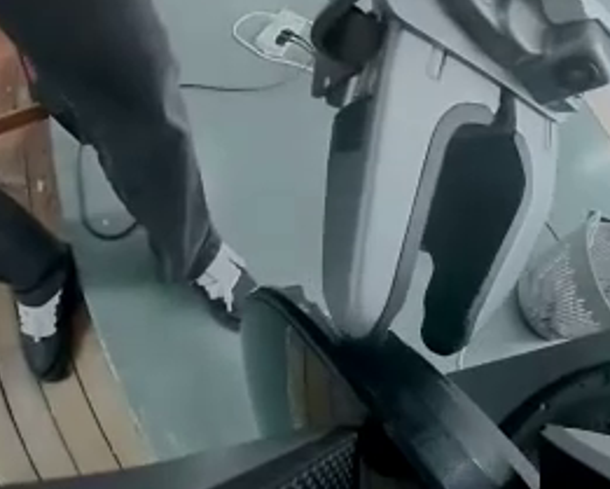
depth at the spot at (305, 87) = 39.8 in
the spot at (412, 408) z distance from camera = 4.1 in
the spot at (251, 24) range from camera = 41.8 in
